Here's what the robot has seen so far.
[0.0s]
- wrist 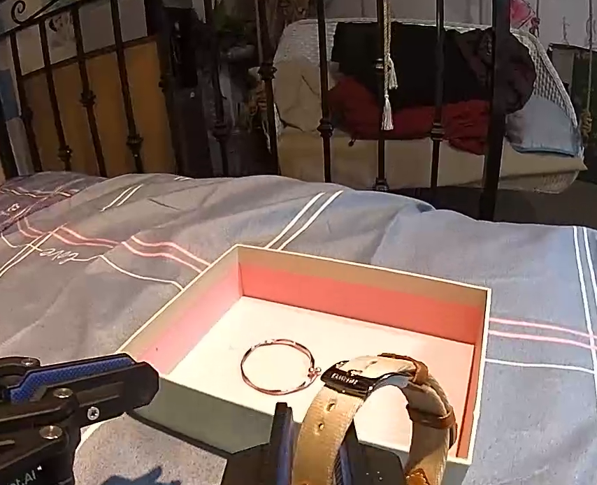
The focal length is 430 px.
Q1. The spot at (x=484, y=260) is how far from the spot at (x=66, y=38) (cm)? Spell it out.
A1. one hundred forty-six centimetres

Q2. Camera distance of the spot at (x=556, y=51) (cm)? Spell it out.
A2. one hundred eighty-four centimetres

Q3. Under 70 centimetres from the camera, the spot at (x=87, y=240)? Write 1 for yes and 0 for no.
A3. 1

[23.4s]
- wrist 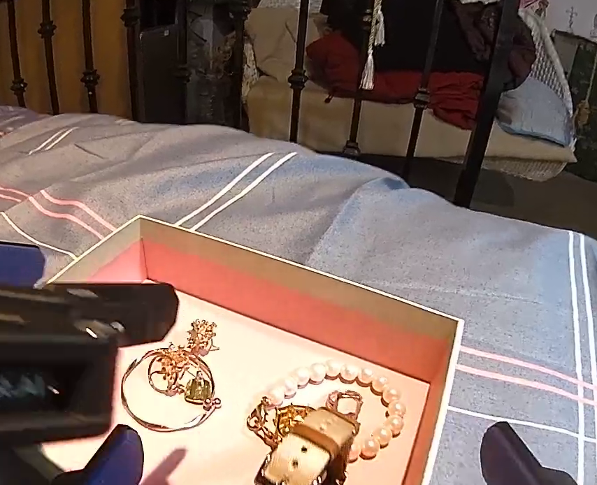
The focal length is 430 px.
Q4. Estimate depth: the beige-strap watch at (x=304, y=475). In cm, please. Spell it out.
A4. twelve centimetres

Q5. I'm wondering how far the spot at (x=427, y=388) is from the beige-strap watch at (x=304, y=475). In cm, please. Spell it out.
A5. twelve centimetres

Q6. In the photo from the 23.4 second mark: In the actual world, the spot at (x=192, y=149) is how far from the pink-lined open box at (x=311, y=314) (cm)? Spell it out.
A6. twenty-seven centimetres

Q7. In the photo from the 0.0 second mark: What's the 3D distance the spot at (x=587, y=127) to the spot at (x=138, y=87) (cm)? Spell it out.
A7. one hundred thirty-five centimetres

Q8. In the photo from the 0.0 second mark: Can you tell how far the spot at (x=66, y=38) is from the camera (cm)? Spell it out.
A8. one hundred twenty centimetres

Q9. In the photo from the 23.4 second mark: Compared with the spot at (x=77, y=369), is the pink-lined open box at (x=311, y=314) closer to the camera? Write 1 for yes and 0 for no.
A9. 0

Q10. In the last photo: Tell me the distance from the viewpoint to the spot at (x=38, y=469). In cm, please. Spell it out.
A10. fifteen centimetres

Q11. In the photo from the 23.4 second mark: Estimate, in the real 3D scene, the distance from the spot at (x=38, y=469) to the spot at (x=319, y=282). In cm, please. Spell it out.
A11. seventeen centimetres

